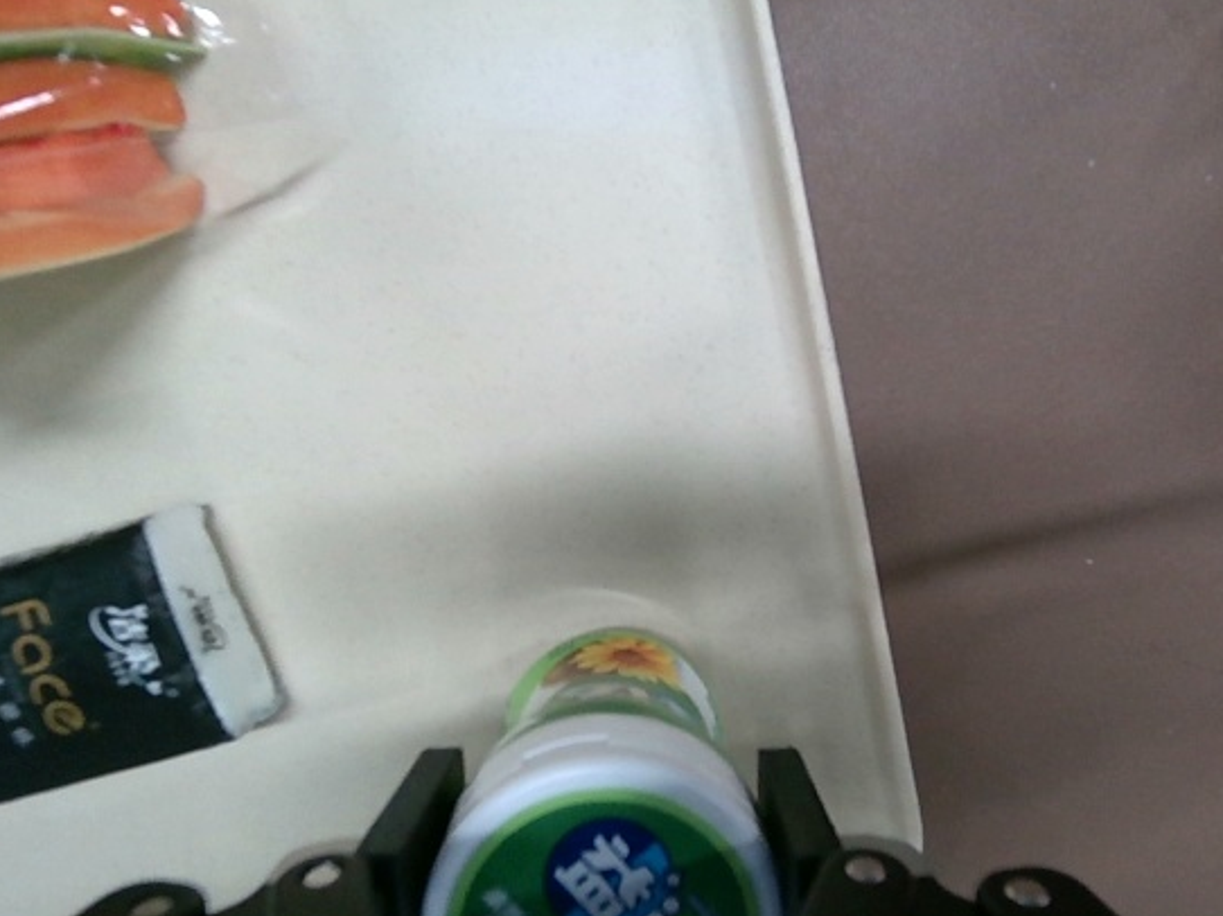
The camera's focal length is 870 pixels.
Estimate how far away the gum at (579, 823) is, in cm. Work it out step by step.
True size ≈ 4.4 cm
Edges: (450, 823), (759, 823)
Size in the image = 759 - 450 = 309 px
Distance = focal length × true size / size in the image = 870 × 4.4 / 309 = 12.4 cm
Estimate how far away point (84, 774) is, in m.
0.196
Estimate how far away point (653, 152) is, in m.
0.189
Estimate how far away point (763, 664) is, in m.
0.210
